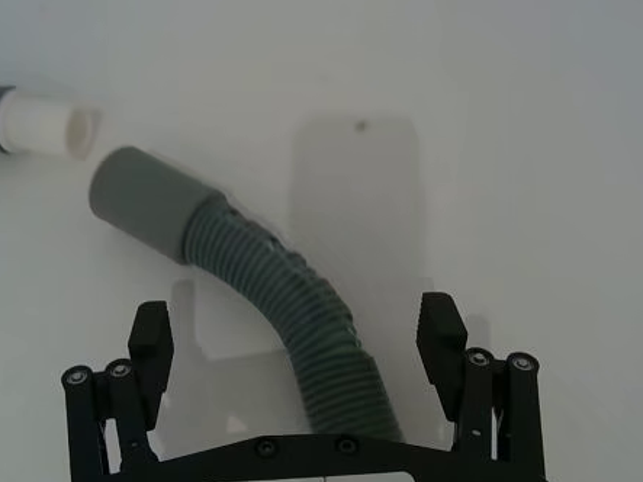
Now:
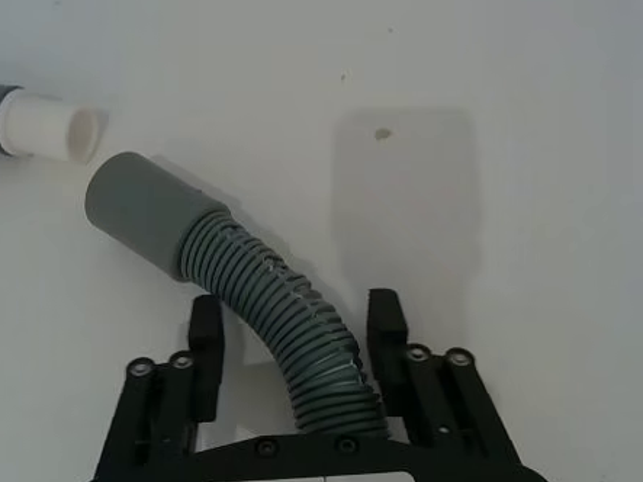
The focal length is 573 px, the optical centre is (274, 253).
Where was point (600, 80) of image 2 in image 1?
[541, 80]
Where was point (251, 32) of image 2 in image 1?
[231, 37]
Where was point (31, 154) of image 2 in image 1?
[28, 151]
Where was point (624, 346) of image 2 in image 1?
[567, 306]
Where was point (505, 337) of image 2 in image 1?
[468, 303]
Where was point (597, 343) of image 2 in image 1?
[544, 304]
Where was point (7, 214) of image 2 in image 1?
[7, 208]
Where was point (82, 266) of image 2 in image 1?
[83, 254]
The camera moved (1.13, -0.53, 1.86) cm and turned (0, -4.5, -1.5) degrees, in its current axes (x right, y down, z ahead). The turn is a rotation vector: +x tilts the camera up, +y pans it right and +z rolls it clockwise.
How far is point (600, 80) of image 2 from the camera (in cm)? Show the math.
Match in image 1: (541, 80)
Lens distortion: small
With the camera's turn undone = (541, 80) rotated by (0, 4.5, 1.5) degrees = (603, 81)
Disparity in x = 603 − 600 = 3 px, too small to triangulate
Estimated depth ≈ 17.3 cm
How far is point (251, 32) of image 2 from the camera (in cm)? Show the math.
Match in image 1: (231, 37)
Lens distortion: small
With the camera's turn undone = (231, 37) rotated by (0, 4.5, 1.5) degrees = (282, 37)
Disparity in x = 282 − 251 = 31 px
Pixels from centre = 282 − 274 = 8 px
Depth = (focal length × move right − pixels from centre × move ahead) / disparity = (573 × 1.13 − 8 × 1.86) / 31 = (647.49 − 14.88) / 31 = 632.61 / 31 = 20.4 cm
